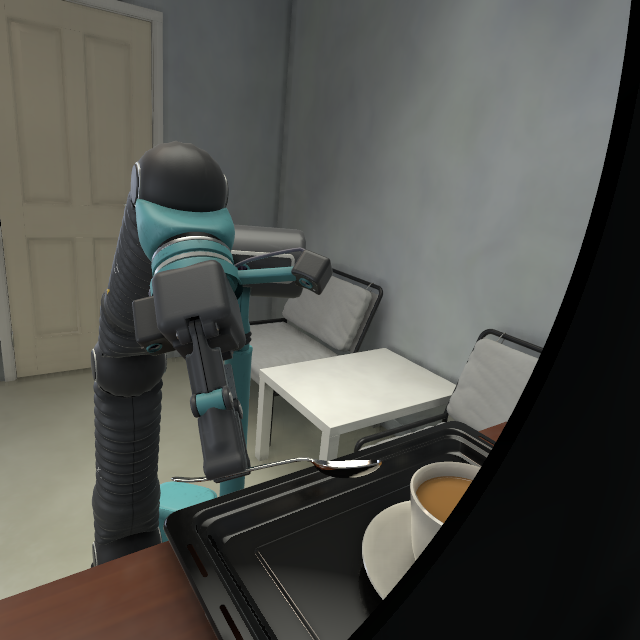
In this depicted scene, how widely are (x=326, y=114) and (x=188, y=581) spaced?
9.231ft

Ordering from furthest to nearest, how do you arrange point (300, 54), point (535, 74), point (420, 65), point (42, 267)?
point (300, 54) > point (42, 267) > point (420, 65) > point (535, 74)

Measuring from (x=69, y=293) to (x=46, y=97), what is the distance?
1.04 m

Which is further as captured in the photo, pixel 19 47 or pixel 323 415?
pixel 19 47

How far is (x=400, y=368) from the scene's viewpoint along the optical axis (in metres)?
2.29

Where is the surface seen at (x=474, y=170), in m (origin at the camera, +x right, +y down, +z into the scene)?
(0.650, -0.629, 2.006)

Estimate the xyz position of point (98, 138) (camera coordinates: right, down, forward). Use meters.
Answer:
(-1.220, -1.000, 2.629)

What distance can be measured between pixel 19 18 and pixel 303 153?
5.195 ft

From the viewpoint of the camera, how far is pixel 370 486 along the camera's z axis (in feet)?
1.72

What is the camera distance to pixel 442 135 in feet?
6.98

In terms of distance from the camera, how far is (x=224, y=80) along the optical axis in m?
2.90

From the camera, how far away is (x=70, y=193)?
263.5 centimetres

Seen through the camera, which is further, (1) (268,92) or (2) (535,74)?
(1) (268,92)

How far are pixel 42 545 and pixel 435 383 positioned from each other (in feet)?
5.39

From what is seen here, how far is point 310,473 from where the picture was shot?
50.2 cm

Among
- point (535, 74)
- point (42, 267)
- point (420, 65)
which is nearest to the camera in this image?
point (535, 74)

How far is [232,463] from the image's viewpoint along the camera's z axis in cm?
30.3

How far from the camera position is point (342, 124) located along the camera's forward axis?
269.7cm

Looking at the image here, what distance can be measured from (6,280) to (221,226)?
2.78 meters

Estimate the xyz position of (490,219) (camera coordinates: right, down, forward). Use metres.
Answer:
(0.702, -0.414, 1.965)

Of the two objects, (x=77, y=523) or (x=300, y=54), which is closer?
(x=77, y=523)

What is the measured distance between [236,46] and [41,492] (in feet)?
8.56

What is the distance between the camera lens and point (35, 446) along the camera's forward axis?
7.131 ft
